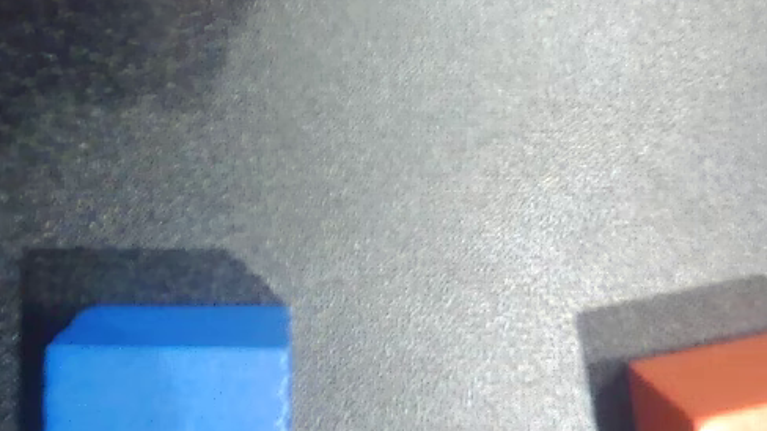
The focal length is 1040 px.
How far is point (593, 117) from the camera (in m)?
0.18
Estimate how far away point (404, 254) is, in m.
0.17
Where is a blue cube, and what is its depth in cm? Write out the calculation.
Position in the image: (143, 375)
Endpoints: (46, 375), (289, 375)
Size in pixels = 289 - 46 = 243 px
Physical size ~ 3.6 cm
Distance from the camera = focal length * physical size / size in pixels = 1040 * 3.6 / 243 = 15.4 cm
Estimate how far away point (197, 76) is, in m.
0.17
